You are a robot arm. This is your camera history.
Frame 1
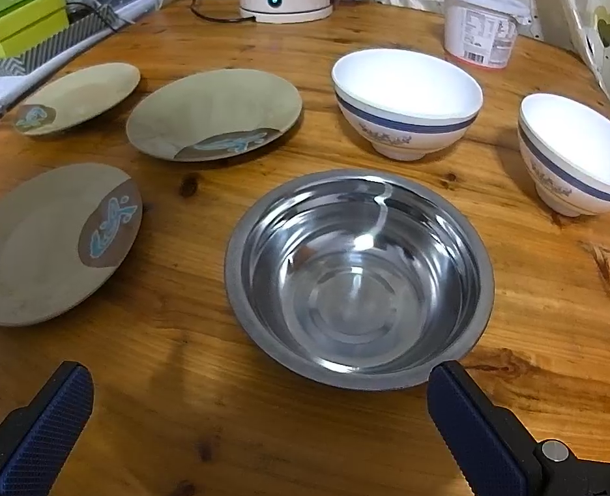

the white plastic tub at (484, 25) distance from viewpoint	38.2 cm
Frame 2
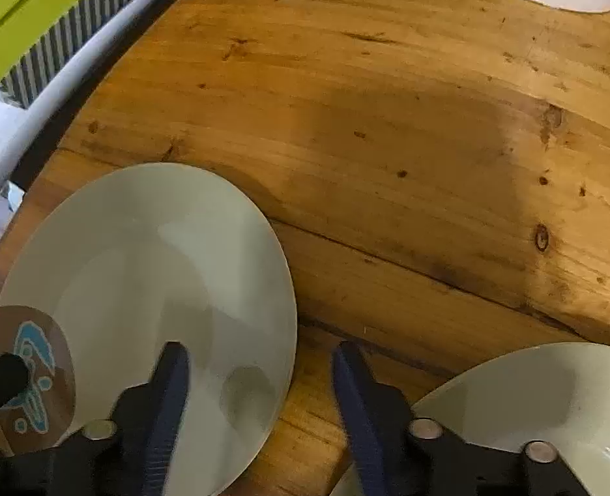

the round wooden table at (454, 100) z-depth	17.1 cm
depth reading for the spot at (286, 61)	20.2 cm
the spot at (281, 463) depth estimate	12.5 cm
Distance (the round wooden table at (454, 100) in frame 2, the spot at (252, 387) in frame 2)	15.1 cm
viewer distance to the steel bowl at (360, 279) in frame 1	22.2 cm
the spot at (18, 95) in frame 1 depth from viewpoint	46.1 cm
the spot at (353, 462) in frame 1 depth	16.1 cm
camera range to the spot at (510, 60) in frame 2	17.5 cm
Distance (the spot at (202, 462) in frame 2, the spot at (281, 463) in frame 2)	2.8 cm
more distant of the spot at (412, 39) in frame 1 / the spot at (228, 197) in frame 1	the spot at (412, 39) in frame 1
